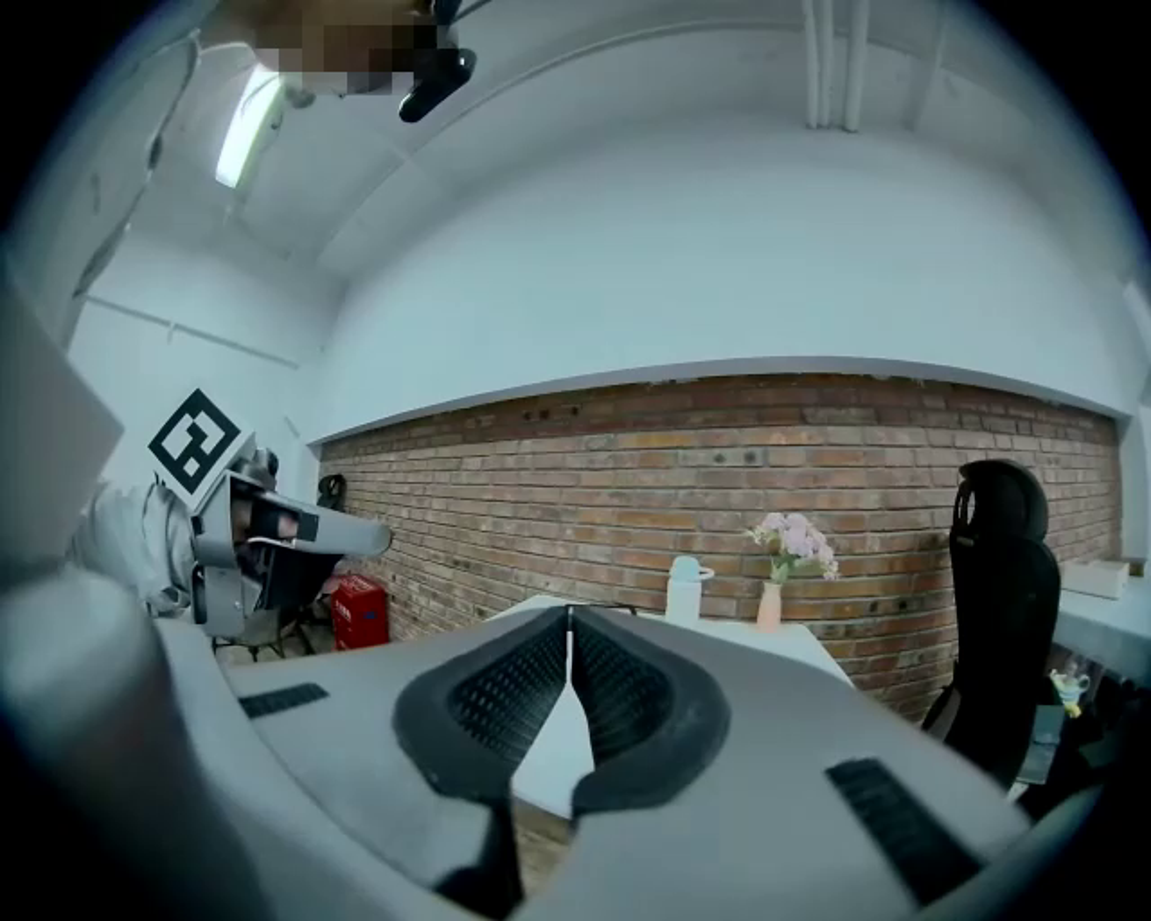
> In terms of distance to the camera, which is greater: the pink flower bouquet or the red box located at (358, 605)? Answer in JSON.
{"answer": "red box"}
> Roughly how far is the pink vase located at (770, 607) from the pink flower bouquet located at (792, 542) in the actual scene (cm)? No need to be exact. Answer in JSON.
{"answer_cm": 18}
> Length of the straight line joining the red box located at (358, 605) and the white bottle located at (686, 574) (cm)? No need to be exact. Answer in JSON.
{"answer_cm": 148}
